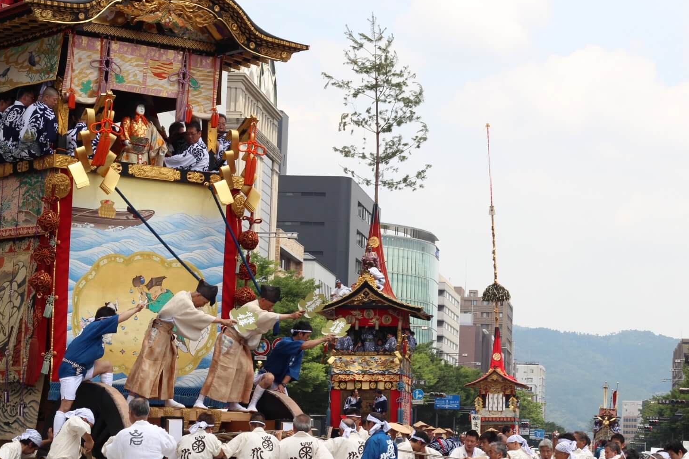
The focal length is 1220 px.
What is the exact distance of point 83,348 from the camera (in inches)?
649

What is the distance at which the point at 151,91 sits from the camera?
737 inches

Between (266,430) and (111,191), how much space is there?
422 centimetres

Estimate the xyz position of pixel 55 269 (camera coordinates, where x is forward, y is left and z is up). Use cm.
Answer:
(1721, 407, -56)

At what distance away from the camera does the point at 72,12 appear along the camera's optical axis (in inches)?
682

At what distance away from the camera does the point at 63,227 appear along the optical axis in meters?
17.3

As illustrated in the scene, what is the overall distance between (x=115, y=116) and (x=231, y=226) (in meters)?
2.69

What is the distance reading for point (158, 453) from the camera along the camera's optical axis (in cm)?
1406

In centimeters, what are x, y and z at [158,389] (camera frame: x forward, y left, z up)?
(1709, 260, -224)

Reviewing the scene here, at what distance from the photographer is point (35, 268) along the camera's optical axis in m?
17.4

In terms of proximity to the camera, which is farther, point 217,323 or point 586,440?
point 586,440

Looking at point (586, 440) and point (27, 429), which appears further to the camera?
point (586, 440)

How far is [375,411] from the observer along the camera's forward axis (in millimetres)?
35554

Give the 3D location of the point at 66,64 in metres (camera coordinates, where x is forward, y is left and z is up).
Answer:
(17.76, 4.01, 2.39)

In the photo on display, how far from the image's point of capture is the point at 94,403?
16.5m

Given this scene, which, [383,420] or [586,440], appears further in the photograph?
[586,440]

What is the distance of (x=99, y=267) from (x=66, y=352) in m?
1.62

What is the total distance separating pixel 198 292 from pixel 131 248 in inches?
58.4

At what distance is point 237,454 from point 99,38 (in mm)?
6569

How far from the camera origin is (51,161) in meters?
17.3

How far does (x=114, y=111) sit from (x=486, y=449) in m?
7.98
